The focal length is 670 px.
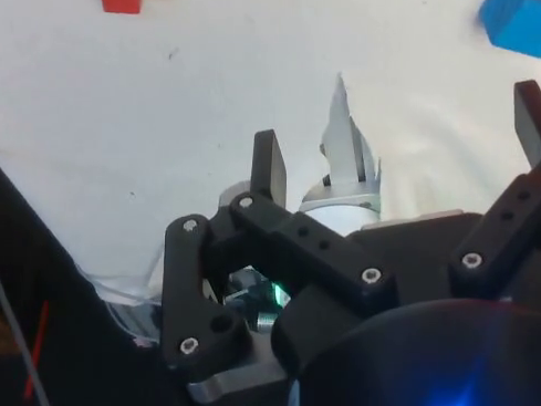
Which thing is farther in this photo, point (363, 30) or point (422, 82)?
point (422, 82)

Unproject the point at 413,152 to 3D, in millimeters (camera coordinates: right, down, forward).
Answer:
(153, -54, 713)

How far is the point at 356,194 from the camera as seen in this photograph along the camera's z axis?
0.763 metres

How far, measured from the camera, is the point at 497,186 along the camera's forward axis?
75.9 cm

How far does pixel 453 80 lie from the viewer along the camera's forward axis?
0.636m

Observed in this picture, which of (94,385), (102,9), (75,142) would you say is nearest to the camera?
(102,9)

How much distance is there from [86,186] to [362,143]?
1.022 feet

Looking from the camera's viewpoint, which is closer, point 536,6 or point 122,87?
point 536,6

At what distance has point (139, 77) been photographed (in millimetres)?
637

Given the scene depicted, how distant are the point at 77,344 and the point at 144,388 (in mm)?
149

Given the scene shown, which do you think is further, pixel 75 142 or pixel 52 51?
pixel 75 142

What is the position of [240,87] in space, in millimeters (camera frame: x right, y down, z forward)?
(-28, -110, 646)

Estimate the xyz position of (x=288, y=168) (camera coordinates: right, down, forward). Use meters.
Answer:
(0.019, -0.038, 0.734)

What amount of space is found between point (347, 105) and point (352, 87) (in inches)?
0.68

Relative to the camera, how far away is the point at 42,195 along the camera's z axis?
30.55 inches

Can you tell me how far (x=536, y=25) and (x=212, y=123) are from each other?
12.42 inches

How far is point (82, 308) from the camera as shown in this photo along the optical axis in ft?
3.854

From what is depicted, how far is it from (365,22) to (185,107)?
19.6 cm

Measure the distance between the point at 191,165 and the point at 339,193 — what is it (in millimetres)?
169

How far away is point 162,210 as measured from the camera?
0.798m

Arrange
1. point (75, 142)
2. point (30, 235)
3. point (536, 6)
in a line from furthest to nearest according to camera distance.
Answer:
point (30, 235), point (75, 142), point (536, 6)

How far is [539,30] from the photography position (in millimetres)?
531

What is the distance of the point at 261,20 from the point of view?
1.916 feet
